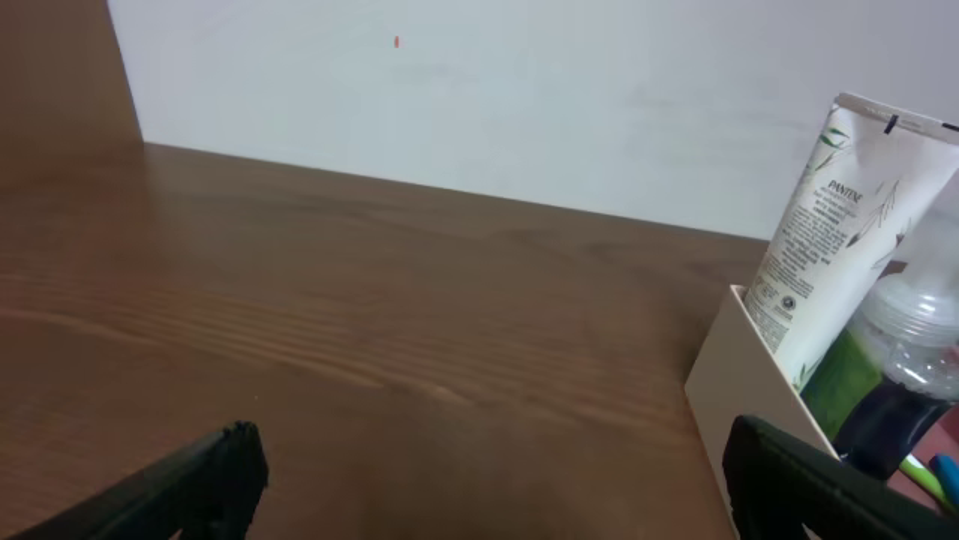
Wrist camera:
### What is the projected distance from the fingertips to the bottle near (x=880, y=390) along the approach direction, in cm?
12.6 cm ahead.

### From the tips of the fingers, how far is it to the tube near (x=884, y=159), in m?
Something like 0.244 m.

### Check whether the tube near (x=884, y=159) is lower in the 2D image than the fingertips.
No.

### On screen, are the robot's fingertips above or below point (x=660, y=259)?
In the photo, the robot's fingertips are below point (x=660, y=259).

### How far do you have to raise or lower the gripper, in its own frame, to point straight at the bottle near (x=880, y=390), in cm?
Move 9.3 cm down.

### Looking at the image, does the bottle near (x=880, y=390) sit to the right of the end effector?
Yes

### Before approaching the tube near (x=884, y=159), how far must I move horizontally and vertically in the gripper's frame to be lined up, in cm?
Move the gripper 18.8 cm right and 2.0 cm up.

